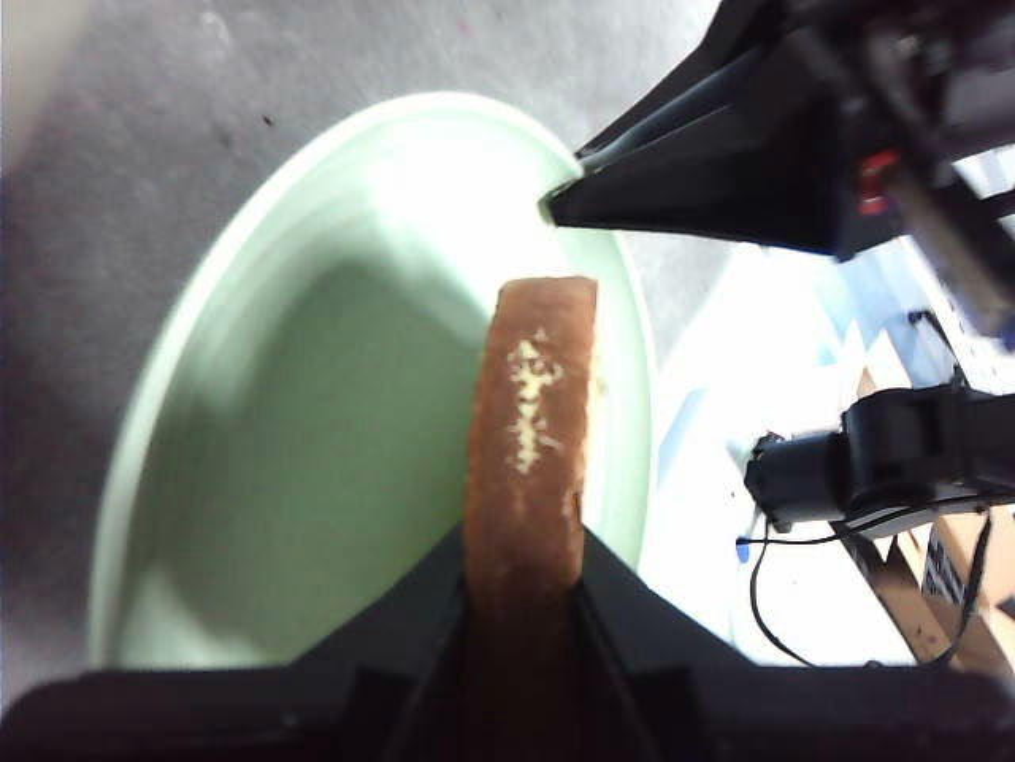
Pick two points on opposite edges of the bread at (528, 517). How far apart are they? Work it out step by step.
Actual size ≈ 1.5 cm
Edges: (465, 515), (579, 520)
Apparent size = √((579 − 465)² + (520 − 515)²) = 114 px
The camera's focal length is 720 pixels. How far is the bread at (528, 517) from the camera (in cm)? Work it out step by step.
Depth = focal length × actual size ÷ apparent size = 720 × 1.5 ÷ 114 = 9.5 cm
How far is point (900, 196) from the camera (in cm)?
19.3
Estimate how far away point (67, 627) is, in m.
0.235
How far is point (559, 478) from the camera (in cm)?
9.4
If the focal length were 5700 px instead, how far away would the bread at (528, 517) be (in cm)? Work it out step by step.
Depth = focal length × actual size ÷ apparent size = 5700 × 1.5 ÷ 114 = 75.0 cm
